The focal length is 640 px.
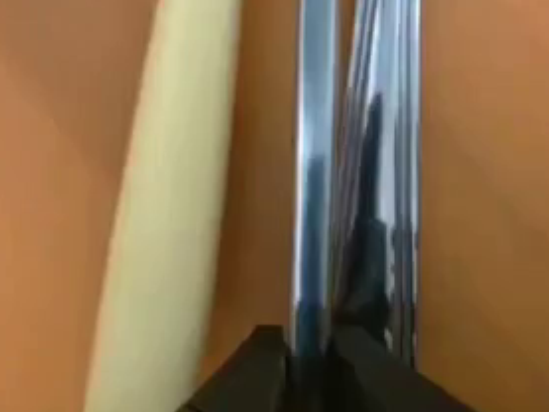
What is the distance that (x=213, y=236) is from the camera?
10.4cm

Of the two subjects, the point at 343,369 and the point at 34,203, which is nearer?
the point at 343,369

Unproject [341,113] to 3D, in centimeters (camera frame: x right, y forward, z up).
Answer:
(1.1, 10.7, 1.5)

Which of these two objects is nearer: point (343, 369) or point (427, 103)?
point (343, 369)

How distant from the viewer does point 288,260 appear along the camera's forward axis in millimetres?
112

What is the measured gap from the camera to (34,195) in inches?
4.66

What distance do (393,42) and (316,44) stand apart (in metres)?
0.014

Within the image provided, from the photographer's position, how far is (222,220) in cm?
11.3

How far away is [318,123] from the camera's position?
0.338 feet

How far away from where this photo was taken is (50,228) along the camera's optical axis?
0.119 meters

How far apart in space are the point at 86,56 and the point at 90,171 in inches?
0.81

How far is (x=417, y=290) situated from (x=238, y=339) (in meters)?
0.032

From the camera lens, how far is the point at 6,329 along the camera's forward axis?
0.395 feet

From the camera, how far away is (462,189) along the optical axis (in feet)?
0.374

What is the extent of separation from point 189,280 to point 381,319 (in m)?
0.033

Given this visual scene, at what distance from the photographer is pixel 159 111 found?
100 millimetres

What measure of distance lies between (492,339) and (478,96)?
4.3cm

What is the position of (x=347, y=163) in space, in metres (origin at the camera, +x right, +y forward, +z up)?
(0.012, 0.108, 0.007)

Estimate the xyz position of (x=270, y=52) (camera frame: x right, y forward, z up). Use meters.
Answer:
(-0.001, 0.111, 0.026)

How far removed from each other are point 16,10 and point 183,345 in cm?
6.7
